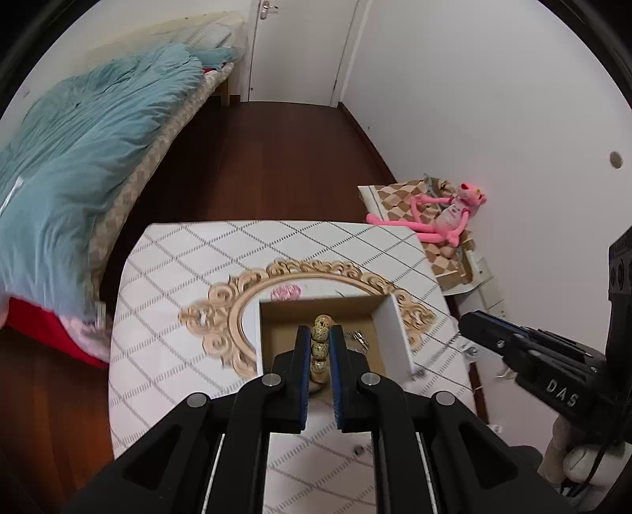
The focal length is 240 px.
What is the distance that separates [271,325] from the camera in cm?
32.4

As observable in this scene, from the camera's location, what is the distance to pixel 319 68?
1.616 meters

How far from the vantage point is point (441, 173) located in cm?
89.8

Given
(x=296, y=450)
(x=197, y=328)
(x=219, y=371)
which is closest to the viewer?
(x=296, y=450)

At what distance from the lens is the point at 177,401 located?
240mm

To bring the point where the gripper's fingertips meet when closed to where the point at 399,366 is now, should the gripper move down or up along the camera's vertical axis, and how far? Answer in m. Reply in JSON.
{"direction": "down", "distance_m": 0.093}

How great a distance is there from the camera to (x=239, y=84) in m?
1.625

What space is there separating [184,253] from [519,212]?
886 mm

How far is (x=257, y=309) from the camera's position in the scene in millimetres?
263

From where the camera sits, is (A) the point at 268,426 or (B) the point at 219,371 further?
(B) the point at 219,371

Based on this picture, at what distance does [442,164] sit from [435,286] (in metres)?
0.741

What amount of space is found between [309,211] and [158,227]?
31.60 inches

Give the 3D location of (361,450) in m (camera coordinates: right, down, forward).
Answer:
(0.057, 0.240, 0.250)

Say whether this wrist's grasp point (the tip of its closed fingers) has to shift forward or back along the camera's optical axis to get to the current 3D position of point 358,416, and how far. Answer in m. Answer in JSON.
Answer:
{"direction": "back", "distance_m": 0.068}

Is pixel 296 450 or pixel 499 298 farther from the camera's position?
pixel 499 298

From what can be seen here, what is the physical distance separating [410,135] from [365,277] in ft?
3.462

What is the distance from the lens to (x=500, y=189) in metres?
0.611

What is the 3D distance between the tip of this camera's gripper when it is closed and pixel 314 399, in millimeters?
203

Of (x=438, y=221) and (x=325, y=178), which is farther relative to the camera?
(x=325, y=178)

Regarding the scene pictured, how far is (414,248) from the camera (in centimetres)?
46.6

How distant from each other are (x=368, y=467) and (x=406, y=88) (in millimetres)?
1544

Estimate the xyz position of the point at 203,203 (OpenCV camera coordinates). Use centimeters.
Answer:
(-53.7, -30.6, 101.6)

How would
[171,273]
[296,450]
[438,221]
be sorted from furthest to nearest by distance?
[438,221]
[171,273]
[296,450]

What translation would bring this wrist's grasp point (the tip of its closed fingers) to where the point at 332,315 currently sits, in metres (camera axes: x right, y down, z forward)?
(0.021, 0.032, 0.206)

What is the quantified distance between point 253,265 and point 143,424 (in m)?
0.299

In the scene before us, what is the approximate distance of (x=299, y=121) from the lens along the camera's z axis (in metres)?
1.672

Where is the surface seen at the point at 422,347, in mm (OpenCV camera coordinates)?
(169, 127, 350)
